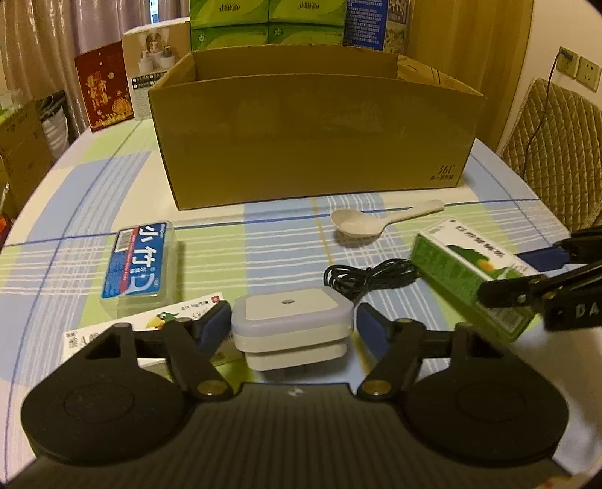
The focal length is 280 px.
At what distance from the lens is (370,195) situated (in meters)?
0.281

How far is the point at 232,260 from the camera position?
0.218 metres

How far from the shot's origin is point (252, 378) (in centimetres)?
15.1

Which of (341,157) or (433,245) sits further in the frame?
(341,157)

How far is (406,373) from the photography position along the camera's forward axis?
0.207 ft

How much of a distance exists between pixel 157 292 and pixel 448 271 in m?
0.200

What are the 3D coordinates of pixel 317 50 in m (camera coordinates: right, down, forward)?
(0.032, -0.259, 0.324)

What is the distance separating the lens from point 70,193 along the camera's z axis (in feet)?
0.902

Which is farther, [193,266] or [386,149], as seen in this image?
[386,149]

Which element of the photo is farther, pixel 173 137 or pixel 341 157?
pixel 341 157

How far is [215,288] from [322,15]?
42.7cm

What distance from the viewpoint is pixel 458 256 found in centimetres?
17.3

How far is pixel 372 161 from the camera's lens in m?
0.252

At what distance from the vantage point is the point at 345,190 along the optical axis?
27.5 centimetres

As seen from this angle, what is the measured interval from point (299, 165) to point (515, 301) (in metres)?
0.203

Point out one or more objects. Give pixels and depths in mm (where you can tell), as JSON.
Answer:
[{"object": "bird", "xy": [153, 323]}, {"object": "blue floss case", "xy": [139, 263], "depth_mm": 174}, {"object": "white spoon", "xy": [376, 219], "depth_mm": 253}, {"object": "open cardboard box", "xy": [316, 135], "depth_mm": 222}, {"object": "chair", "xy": [557, 151]}, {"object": "white square night light", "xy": [291, 323], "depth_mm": 112}]

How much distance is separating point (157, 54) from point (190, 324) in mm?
454

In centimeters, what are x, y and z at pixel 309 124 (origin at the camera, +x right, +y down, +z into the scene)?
(1.2, -9.2, 21.3)
